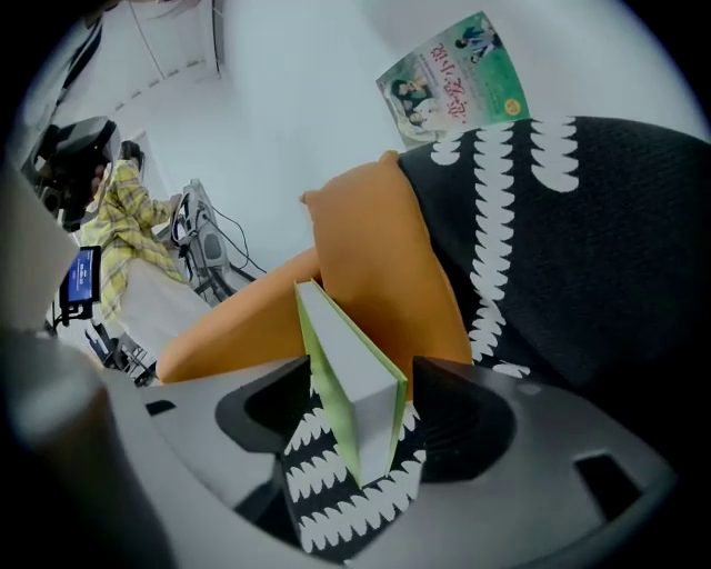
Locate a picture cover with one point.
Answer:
(452,80)

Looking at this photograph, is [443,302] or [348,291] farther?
[348,291]

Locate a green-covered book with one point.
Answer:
[353, 378]

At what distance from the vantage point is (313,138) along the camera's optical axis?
1.631 ft

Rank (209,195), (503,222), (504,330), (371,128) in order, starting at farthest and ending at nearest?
(209,195) > (371,128) > (504,330) > (503,222)

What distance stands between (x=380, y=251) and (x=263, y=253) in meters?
1.799

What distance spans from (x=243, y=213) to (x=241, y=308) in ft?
5.502

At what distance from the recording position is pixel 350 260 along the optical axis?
202mm

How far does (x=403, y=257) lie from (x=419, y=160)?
15.8cm

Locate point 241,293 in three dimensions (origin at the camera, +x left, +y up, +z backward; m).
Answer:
(0.220, -0.025, -0.283)

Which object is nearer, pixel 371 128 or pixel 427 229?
pixel 427 229

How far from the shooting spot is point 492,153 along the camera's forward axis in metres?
0.128

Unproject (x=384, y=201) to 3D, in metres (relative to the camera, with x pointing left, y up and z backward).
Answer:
(-0.035, 0.101, -0.201)

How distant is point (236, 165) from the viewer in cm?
118.0

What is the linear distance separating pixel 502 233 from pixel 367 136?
41.3cm

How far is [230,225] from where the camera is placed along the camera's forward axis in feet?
5.018

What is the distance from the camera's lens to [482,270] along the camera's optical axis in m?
0.170

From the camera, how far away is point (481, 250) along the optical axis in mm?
167

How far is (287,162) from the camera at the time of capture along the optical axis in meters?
0.745
